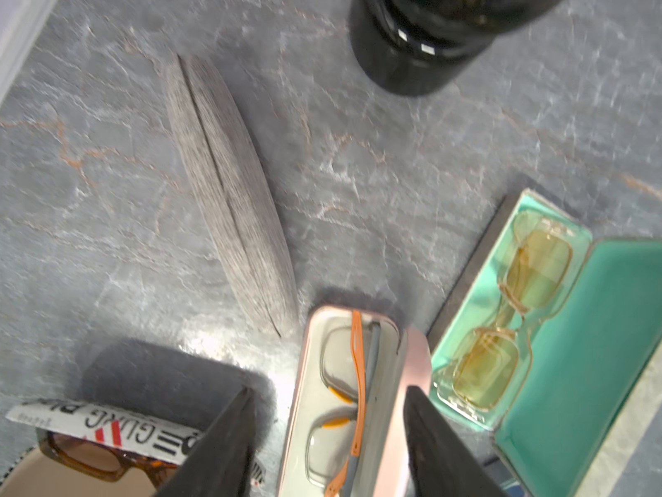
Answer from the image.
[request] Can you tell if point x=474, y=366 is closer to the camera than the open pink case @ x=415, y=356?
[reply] no
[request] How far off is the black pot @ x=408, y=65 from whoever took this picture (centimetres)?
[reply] around 16.6 cm
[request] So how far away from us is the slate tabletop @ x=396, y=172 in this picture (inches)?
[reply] around 8.2 in
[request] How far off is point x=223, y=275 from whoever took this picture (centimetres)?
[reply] around 20.4 cm
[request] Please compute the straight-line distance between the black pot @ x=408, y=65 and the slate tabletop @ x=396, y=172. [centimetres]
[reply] around 6.5 cm
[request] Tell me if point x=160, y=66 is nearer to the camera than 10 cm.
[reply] no
